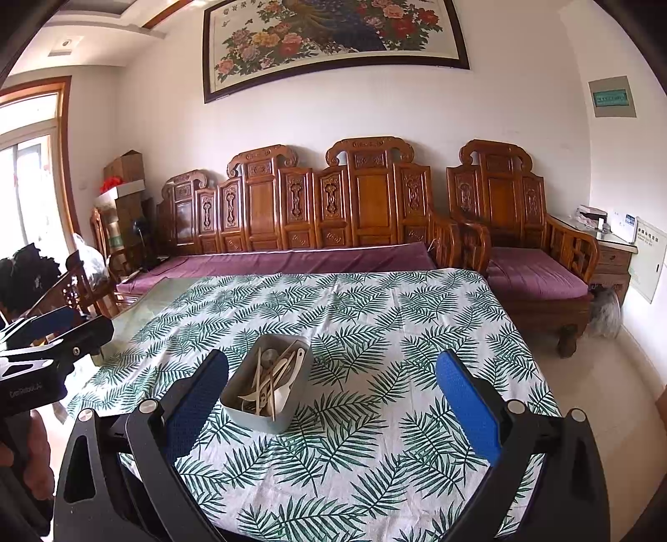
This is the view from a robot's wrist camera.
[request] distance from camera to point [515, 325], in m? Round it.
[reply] 0.89 m
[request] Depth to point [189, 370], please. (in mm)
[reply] 508 mm
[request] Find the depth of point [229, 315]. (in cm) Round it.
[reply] 72 cm
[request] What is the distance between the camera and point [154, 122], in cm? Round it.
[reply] 150 cm
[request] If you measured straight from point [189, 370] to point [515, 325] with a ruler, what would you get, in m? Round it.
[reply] 1.19 m
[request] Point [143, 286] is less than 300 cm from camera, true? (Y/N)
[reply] Y
